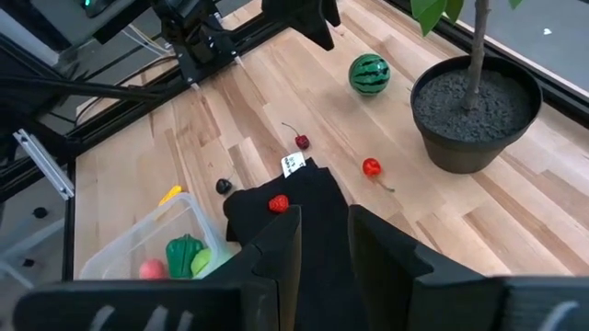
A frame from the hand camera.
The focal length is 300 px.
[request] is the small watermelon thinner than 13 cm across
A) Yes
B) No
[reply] A
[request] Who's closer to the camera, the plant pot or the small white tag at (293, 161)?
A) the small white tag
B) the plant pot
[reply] B
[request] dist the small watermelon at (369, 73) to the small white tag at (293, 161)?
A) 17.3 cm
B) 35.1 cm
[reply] A
